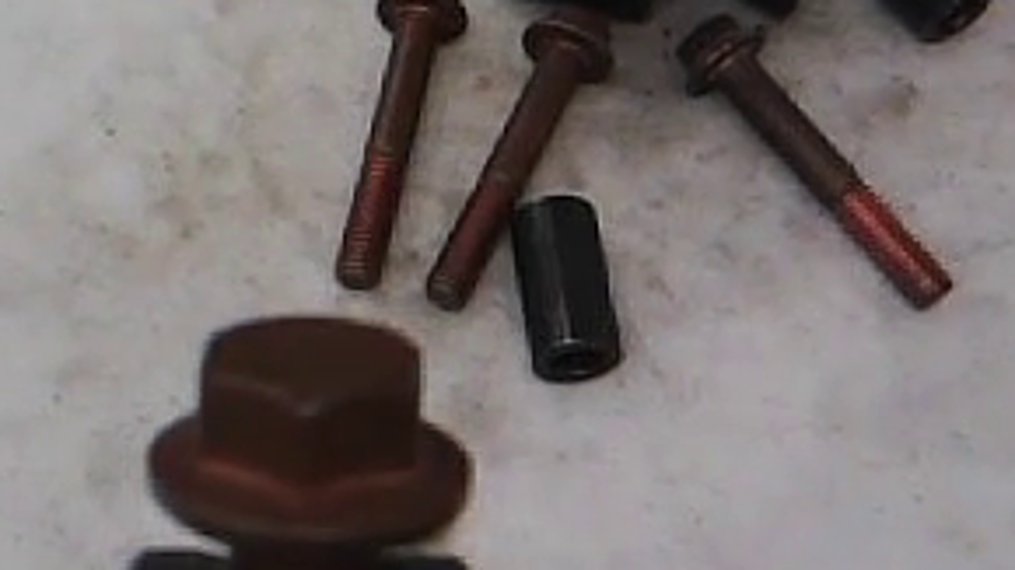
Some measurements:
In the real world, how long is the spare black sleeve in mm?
37 mm

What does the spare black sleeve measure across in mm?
18 mm

